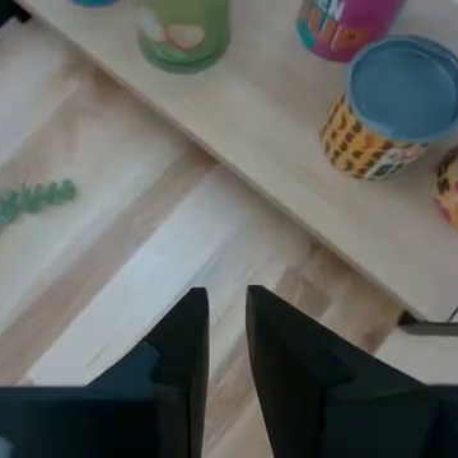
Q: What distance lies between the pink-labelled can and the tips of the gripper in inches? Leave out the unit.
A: 8.5
